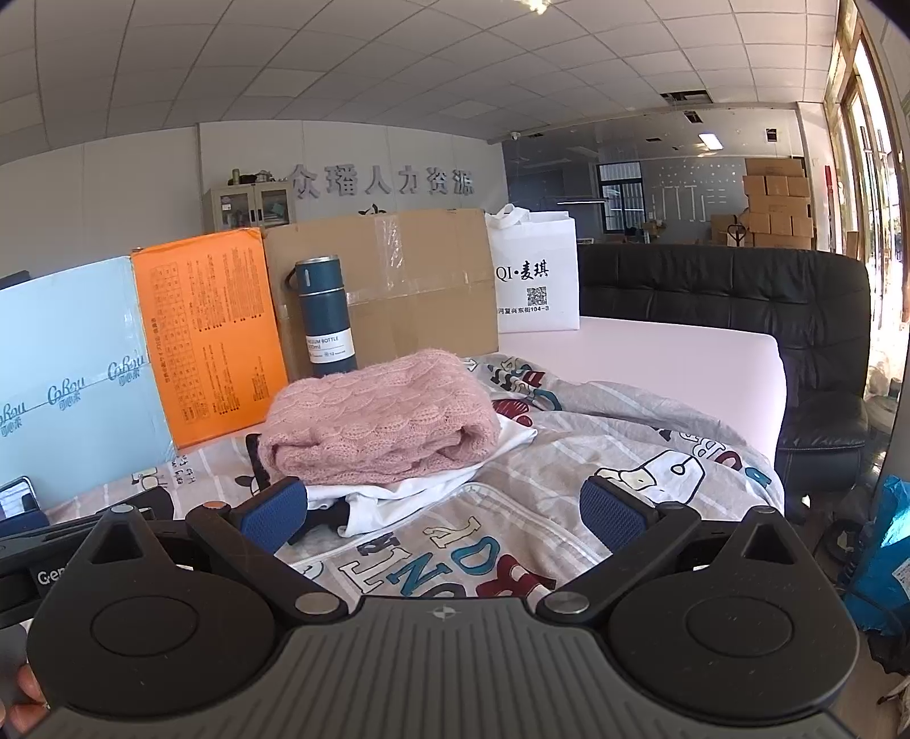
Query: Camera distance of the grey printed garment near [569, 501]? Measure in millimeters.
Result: Depth: 296 millimeters.
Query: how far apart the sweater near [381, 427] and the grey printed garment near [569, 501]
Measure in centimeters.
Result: Around 15.1 centimeters, point to point.
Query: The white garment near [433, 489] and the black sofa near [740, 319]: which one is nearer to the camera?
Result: It's the white garment.
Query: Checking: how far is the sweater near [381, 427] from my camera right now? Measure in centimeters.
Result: That's 31.5 centimeters.
